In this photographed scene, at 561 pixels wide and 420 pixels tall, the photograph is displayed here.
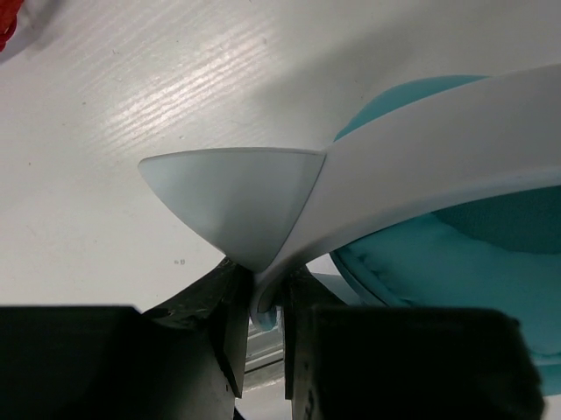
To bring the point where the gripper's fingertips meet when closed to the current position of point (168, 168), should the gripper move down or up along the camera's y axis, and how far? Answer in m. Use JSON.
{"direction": "up", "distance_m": 0.031}

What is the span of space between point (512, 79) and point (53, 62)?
244 millimetres

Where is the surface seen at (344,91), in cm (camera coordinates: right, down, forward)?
(4.0, -7.6, 21.4)

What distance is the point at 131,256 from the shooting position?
27.5 centimetres

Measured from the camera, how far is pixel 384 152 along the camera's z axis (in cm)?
8.3

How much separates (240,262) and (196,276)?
0.186 meters

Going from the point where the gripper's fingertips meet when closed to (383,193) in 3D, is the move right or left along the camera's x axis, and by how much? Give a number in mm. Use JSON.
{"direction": "right", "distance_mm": 30}

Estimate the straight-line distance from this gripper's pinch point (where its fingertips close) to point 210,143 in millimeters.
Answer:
111

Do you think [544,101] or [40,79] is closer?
[544,101]

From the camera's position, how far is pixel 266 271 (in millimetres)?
106

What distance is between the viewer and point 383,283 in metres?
0.105

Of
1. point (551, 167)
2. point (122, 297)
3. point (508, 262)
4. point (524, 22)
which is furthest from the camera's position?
point (122, 297)

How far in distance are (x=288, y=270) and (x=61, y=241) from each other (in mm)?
243

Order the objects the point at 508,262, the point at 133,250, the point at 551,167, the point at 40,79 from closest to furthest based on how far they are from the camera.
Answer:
the point at 551,167 < the point at 508,262 < the point at 40,79 < the point at 133,250

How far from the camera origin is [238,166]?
10.2 cm

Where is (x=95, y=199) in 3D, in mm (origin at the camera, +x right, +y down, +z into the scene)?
(-136, -10, 253)

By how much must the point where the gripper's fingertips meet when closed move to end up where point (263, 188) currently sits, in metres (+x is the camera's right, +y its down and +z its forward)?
(0.001, -0.024, -0.049)

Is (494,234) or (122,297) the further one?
(122,297)

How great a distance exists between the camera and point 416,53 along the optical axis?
20.4 cm

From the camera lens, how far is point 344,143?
93 millimetres

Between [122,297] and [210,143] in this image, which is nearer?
[210,143]

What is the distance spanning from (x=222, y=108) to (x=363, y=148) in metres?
0.154

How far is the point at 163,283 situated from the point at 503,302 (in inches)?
9.87

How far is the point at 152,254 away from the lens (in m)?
0.273

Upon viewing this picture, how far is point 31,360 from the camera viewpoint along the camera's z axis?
0.032m

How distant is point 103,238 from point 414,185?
25.6 centimetres

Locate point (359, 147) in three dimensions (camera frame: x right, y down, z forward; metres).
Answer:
(0.020, -0.017, 0.089)
